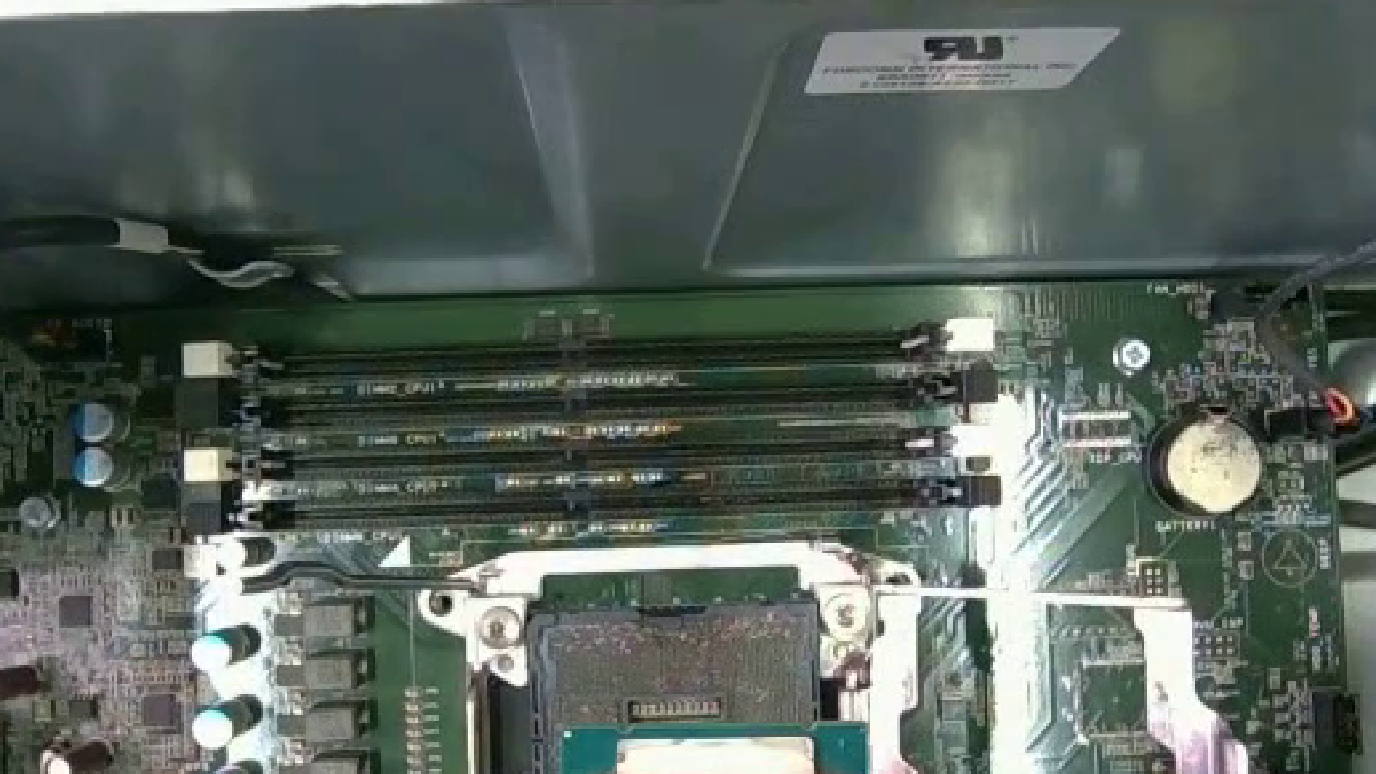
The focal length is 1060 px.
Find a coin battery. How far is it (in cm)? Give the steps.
Pixel: (1206, 458)
Endpoints: (1145, 462), (1262, 462)
Size in the image = 1262 − 1145 = 117 px
Physical size ≈ 2.3 cm
Depth = focal length × physical size ÷ size in the image = 1060 × 2.3 ÷ 117 = 20.8 cm
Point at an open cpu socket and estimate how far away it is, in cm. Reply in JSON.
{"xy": [672, 655], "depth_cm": 21.5}
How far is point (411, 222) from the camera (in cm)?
16.8
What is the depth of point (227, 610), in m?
0.21
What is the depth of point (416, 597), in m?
0.22
